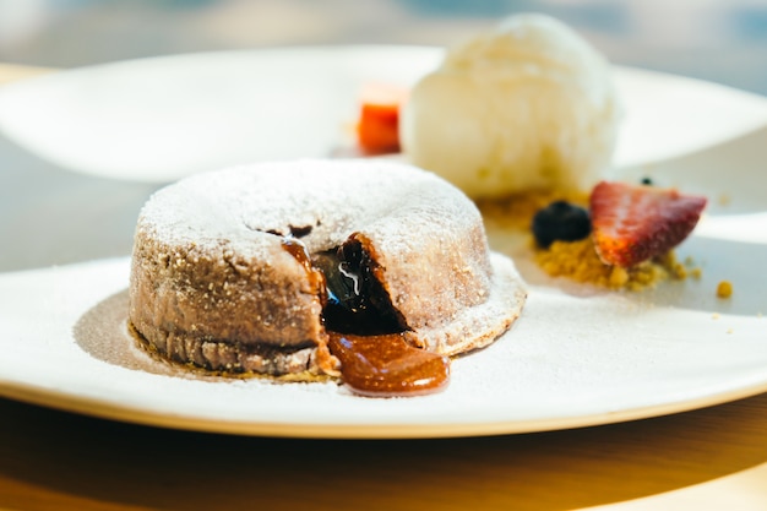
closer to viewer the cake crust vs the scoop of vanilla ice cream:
The cake crust.
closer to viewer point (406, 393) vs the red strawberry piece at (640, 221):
Point (406, 393).
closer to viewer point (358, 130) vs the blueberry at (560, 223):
The blueberry at (560, 223).
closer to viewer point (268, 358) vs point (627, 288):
Point (268, 358).
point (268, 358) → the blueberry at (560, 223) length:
10.5 centimetres.
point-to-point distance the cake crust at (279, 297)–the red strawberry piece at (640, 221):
10.2 centimetres.
